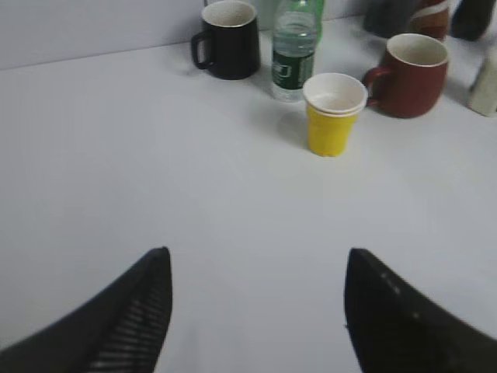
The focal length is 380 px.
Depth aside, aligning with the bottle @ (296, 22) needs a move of 54 mm right and 79 mm up.
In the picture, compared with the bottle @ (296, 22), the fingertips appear lower.
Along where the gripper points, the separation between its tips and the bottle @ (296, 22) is 415 mm.
